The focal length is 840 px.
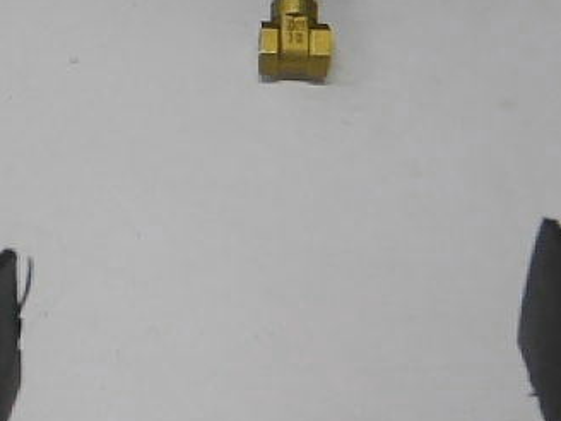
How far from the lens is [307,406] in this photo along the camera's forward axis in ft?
1.14

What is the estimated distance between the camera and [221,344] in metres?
0.35

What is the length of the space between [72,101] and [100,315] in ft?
0.34

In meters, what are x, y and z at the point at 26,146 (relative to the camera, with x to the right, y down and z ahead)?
(-0.116, -0.029, 0.382)

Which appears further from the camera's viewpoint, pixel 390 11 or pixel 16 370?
pixel 390 11

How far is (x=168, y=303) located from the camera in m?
0.36

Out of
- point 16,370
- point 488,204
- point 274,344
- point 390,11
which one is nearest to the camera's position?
point 16,370

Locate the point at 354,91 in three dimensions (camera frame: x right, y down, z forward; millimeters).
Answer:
(36, -57, 403)

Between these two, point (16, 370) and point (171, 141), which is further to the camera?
point (171, 141)

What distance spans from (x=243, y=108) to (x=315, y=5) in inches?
2.38

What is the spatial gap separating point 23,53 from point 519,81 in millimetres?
243

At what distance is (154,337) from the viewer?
13.95 inches

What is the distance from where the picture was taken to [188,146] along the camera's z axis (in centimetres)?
38.7

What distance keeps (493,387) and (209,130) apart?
0.17 meters

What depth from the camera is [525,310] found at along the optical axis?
0.391 feet

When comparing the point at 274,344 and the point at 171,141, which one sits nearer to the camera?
the point at 274,344

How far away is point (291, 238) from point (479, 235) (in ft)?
0.28

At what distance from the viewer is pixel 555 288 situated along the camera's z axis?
0.11 m

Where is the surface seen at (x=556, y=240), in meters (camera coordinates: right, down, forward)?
(0.036, 0.004, 0.111)

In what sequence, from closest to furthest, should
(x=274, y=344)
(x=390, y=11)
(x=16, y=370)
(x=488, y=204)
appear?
1. (x=16, y=370)
2. (x=274, y=344)
3. (x=488, y=204)
4. (x=390, y=11)

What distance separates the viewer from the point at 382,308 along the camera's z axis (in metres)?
0.36

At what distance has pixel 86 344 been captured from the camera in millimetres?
352
